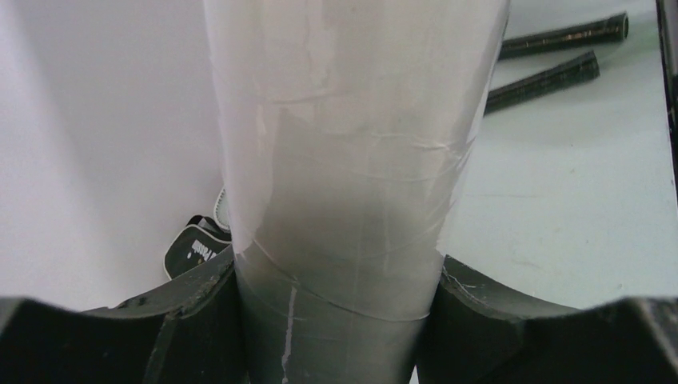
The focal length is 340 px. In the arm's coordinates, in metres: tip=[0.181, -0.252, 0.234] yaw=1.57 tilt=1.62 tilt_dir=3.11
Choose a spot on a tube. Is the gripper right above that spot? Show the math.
Tube: at (352, 78)
Going straight down, the gripper lands at: (486, 363)
Error right in the picture ≈ 0.056 m (measured in the arm's xy plane; from this camera angle, the point appears left of the landing spot)
Error up in the picture ≈ -0.041 m (measured in the arm's xy plane; from this camera angle, the point appears above the landing spot)
Picture right, in the arm's axes = (cos(yaw), sin(yaw)) = (cos(1.57), sin(1.57)) = (0.001, 1.000)
Picture up, in the arm's axes = (-sin(yaw), cos(yaw)) = (-1.000, 0.001)
Move = error right × picture right + error up × picture up = 0.056 × (0.001, 1.000) + (-0.041) × (-1.000, 0.001) = (0.041, 0.056) m
Target = tip + move = (0.181, -0.252) + (0.041, 0.056) = (0.222, -0.196) m
Length of the move = √(0.041² + 0.056²) = 0.069 m
Lined up (within 0.02 m)? 0.069 ≥ 0.02, so no
